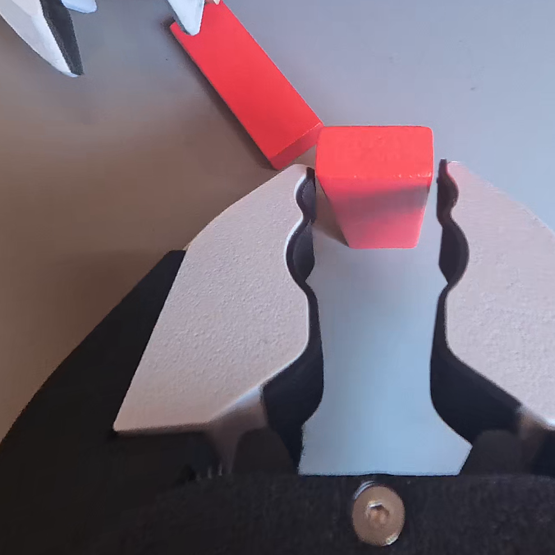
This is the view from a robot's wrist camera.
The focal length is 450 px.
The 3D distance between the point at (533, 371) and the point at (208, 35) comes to 21.3 centimetres.
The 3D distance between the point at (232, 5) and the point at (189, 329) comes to 21.4 centimetres.
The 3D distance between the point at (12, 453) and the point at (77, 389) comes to 1.0 centimetres.
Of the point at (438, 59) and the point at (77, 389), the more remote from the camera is the point at (438, 59).
